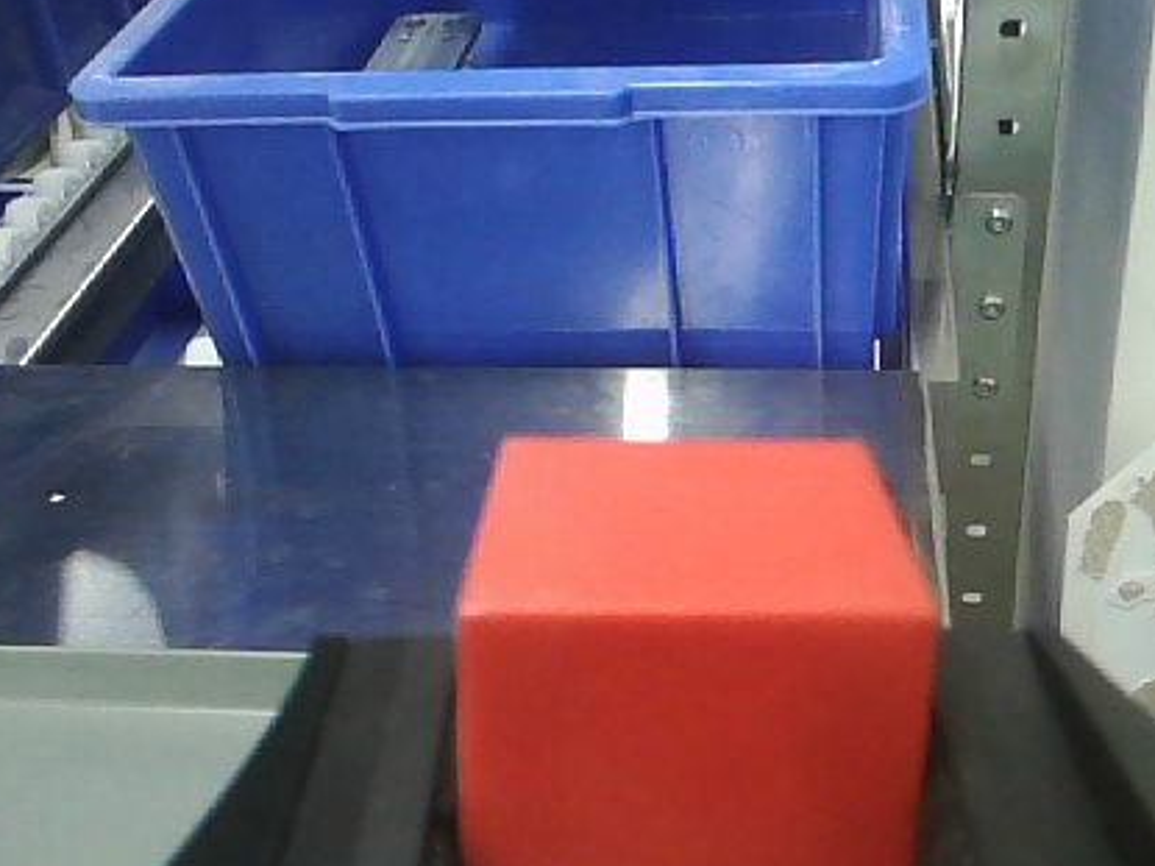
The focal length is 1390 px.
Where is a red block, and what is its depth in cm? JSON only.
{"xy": [691, 708], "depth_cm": 9.4}
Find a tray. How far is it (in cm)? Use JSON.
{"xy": [20, 833], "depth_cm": 38.2}
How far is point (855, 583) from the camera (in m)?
0.10
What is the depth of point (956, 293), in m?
0.68
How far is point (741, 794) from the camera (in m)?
0.10
